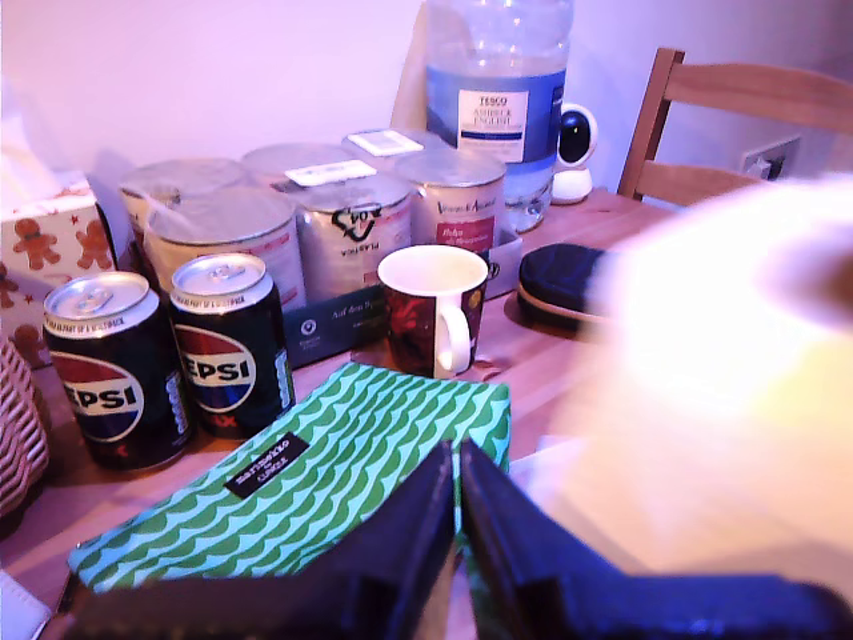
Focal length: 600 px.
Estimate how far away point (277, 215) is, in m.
0.438
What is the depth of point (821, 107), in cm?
70.5
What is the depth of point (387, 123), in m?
0.691
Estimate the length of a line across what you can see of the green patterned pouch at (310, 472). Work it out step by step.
Real span ~ 23.0 cm
Endpoints: (86, 584), (490, 384)
Apparent span = sqrt((490 - 86)**2 + (584 - 384)**2) = 451 px
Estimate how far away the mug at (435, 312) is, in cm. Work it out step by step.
Real span ~ 7.0 cm
Endpoints: (387, 312), (481, 312)
Apparent span = 481 - 387 = 94 px
Depth = focal length * real span / apparent span = 600 * 7.0 / 94 = 44.7 cm
